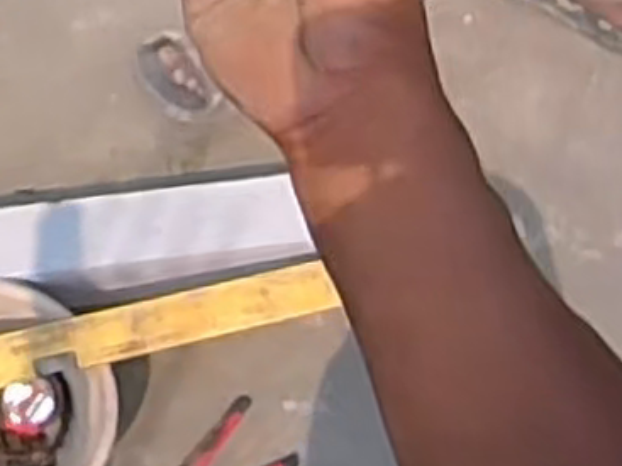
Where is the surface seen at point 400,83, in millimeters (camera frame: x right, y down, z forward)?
(29, -49, 400)

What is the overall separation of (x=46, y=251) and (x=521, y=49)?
67.6 cm

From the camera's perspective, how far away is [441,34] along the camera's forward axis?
1.55 m

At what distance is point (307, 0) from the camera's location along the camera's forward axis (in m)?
0.40

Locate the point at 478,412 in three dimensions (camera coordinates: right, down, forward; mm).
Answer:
(55, 59, 406)

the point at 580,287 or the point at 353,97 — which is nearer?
the point at 353,97

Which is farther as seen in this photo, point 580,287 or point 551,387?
point 580,287

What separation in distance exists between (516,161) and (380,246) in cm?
116.8

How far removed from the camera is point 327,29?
1.294ft

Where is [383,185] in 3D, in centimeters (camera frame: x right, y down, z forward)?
(2.4, -1.6, 40.6)

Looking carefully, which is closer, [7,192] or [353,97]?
[353,97]

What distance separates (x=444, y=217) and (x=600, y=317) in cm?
113.1

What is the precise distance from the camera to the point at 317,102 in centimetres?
40.2

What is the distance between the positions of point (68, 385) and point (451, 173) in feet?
3.25

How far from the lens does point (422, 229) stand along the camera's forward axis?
40.7cm

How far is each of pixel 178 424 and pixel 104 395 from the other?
0.665 feet

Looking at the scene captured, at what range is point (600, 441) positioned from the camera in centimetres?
41.0

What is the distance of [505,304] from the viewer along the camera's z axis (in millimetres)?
412

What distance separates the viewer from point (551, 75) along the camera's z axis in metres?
1.55

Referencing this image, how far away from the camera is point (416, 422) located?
414 millimetres

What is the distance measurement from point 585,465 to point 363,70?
0.15 metres
